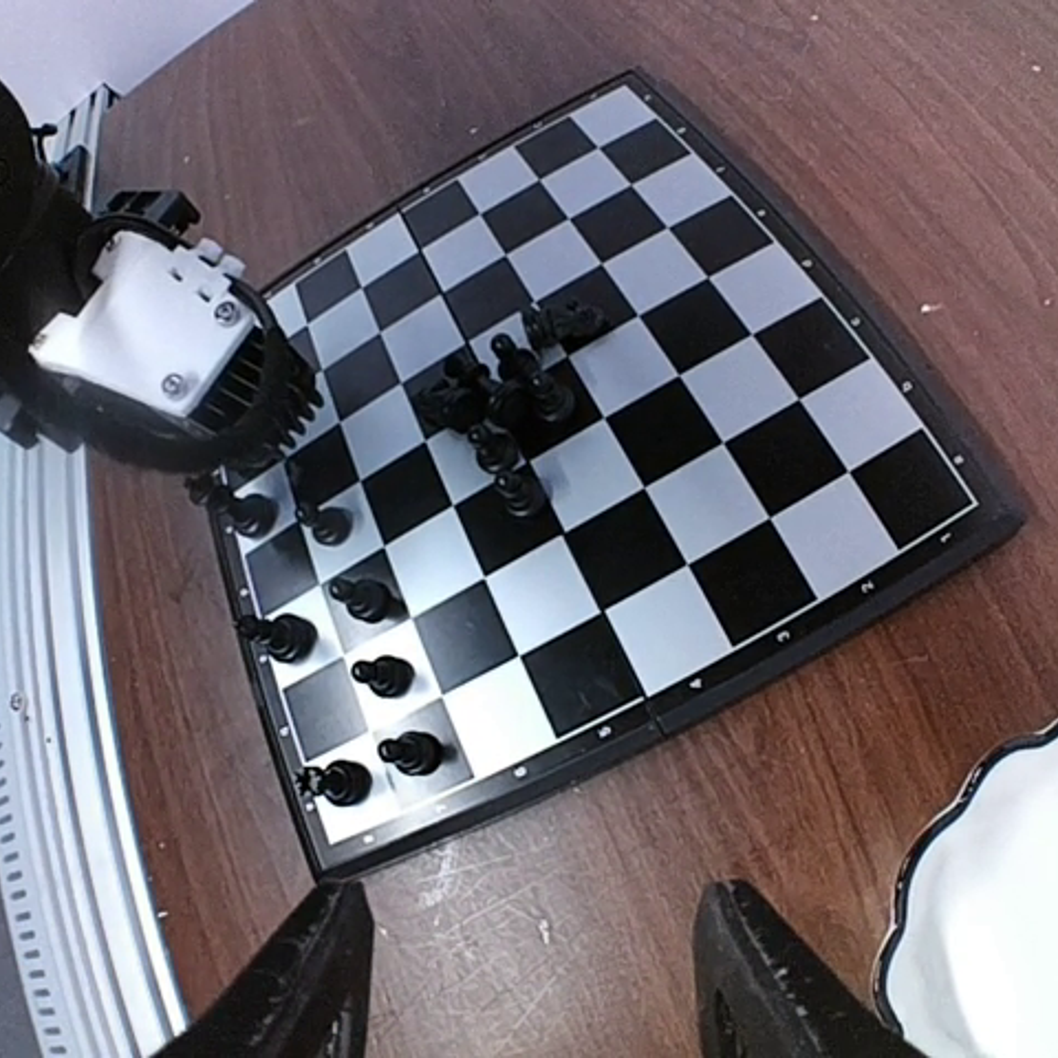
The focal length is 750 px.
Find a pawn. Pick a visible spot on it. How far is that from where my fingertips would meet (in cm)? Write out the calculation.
Where the fingertips would meet: pixel (532, 923), depth ~ 9.2 cm
Pawn: pixel (389, 677), depth ~ 26.1 cm
Forward = object depth - fingertip depth = 26.1 - 9.2 = 16.9 cm
Right of the fingertips ~ -4.8 cm
Down from the fingertips ~ 0.1 cm
Straight-line distance = sqrt(forward**2 + right**2 + down**2) = sqrt(16.9**2 + (-4.8)**2 + 0.1**2) = 17.6 cm
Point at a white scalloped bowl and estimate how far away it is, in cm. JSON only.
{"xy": [1054, 898], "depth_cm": 16.9}
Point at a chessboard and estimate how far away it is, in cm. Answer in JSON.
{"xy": [757, 474], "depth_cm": 24.4}
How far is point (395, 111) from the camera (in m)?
0.398
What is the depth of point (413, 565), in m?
0.277
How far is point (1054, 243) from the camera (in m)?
0.243
